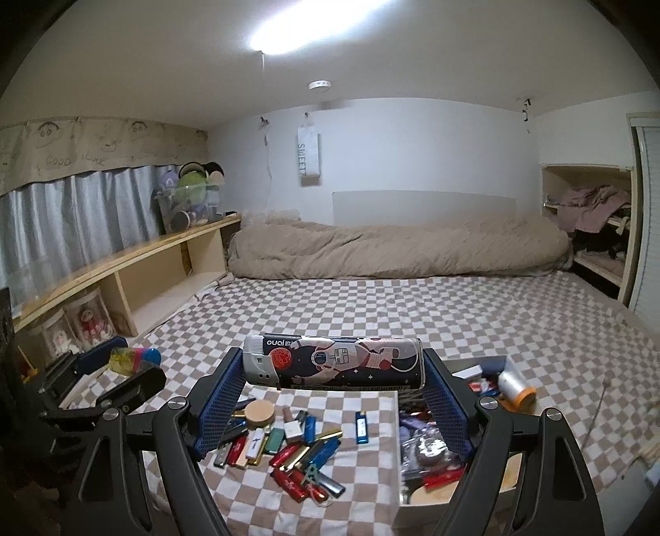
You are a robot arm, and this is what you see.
What distance separates the single blue lighter at [362, 427] from the camera?
(A) 87.7 centimeters (B) 44.8 centimeters (C) 11.7 centimeters (D) 22.9 centimeters
(B) 44.8 centimeters
What distance separates the surface at [294, 403] from the camera?
(A) 53.6 centimeters (B) 21.4 centimeters (C) 33.9 centimeters
(A) 53.6 centimeters
What distance separates the container at [398, 454] from the camera?
(A) 28.3 centimeters (B) 6.8 centimeters (C) 13.8 centimeters
(A) 28.3 centimeters
What distance separates the astronaut-print lighter at [334, 363] from the camera?
(A) 2.9 centimeters (B) 4.4 centimeters (C) 10.3 centimeters (D) 6.7 centimeters
(C) 10.3 centimeters
What distance separates the beige duvet at [392, 248] from the camera?
(A) 300.5 centimeters (B) 77.9 centimeters (C) 191.6 centimeters (D) 122.1 centimeters
(D) 122.1 centimeters
What distance separates the wooden shelf at [144, 256] from the camera?
(A) 38.2 centimeters (B) 19.4 centimeters (C) 75.0 centimeters
(C) 75.0 centimeters
Work out how far the surface at [418, 271] is from the camera's viewpoint.
(A) 61.4 centimeters (B) 32.6 centimeters (C) 115.7 centimeters
(C) 115.7 centimeters
